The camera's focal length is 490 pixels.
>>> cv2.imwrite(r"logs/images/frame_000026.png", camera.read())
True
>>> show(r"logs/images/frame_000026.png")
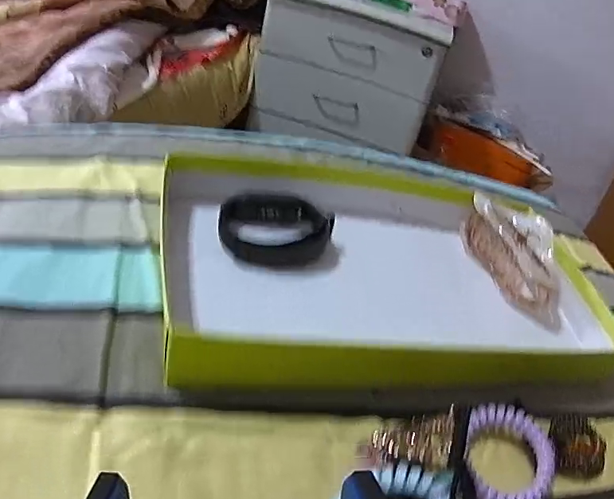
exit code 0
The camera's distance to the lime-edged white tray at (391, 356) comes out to 20 cm.
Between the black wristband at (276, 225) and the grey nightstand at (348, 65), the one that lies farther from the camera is the grey nightstand.
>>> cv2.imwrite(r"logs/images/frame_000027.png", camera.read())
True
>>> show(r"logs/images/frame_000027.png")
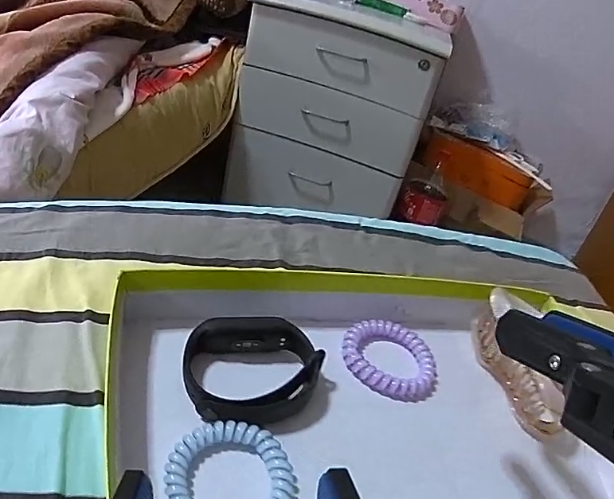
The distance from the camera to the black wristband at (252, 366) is 23 cm.
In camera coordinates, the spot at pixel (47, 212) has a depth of 29 cm.
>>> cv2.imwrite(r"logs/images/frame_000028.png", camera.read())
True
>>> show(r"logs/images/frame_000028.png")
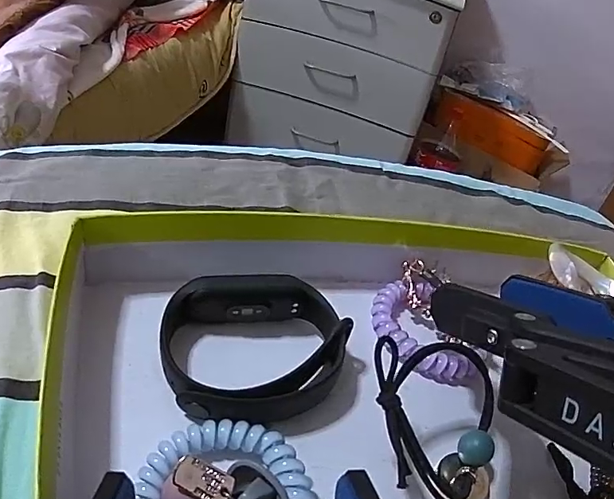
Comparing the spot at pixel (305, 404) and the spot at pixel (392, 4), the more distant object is the spot at pixel (392, 4).
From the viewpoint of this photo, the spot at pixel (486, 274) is 23 cm away.
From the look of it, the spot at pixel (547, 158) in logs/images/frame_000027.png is 130 cm from the camera.
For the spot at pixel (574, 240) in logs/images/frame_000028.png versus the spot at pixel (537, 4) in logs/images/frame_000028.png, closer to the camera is the spot at pixel (574, 240) in logs/images/frame_000028.png.
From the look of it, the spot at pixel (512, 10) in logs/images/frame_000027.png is 113 cm from the camera.
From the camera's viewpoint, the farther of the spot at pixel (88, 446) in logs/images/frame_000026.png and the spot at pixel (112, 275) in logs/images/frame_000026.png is the spot at pixel (112, 275) in logs/images/frame_000026.png.
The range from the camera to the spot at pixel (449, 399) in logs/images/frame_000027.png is 25 cm.
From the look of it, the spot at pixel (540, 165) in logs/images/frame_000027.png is 132 cm from the camera.
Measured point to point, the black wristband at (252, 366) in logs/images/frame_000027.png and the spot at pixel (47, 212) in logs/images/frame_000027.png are 18 cm apart.
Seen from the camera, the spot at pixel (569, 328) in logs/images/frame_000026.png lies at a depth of 31 cm.
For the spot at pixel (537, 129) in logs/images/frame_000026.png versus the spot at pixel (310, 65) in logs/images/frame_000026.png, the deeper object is the spot at pixel (537, 129) in logs/images/frame_000026.png.
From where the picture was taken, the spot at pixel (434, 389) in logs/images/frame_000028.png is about 18 cm away.
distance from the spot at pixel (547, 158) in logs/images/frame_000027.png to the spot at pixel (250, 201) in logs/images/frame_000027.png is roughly 86 cm
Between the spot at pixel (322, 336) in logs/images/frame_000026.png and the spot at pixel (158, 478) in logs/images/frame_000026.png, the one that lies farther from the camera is the spot at pixel (322, 336) in logs/images/frame_000026.png.
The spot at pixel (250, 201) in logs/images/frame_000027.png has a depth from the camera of 113 cm.
